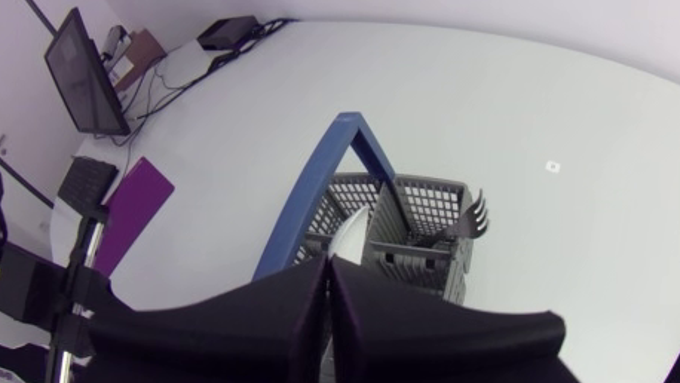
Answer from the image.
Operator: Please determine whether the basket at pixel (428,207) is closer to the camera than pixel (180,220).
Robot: Yep
